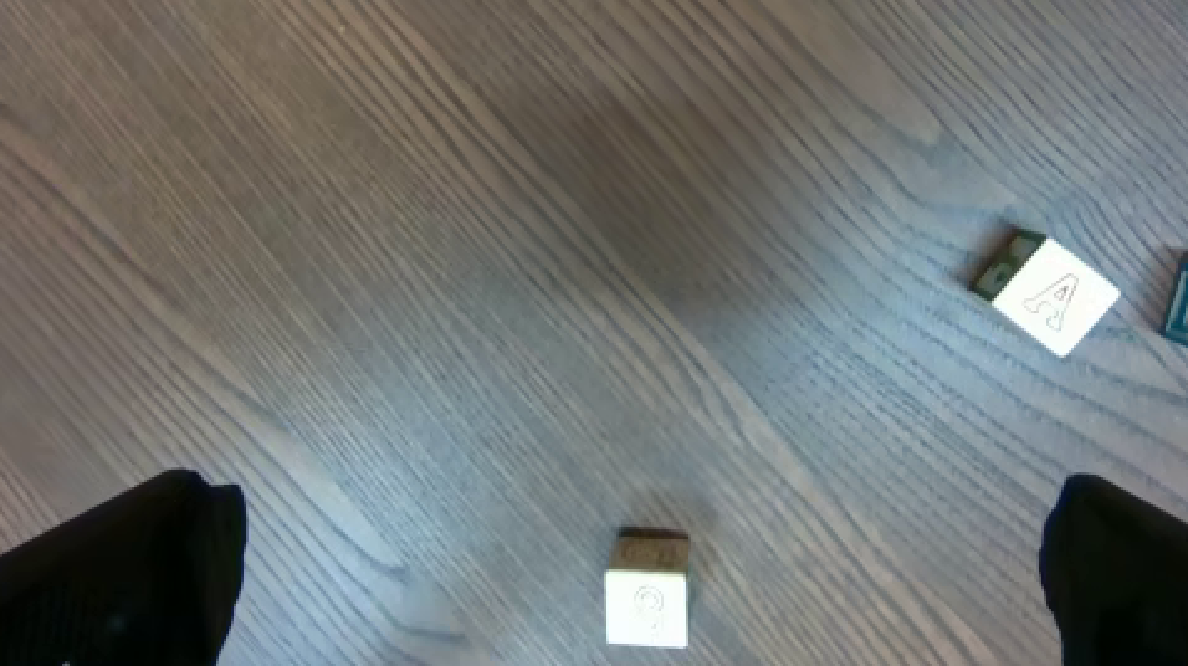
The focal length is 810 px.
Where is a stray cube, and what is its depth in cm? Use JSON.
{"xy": [1042, 287], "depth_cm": 27.1}
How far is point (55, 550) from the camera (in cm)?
7.2
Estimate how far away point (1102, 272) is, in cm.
29.7
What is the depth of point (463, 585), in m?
0.35
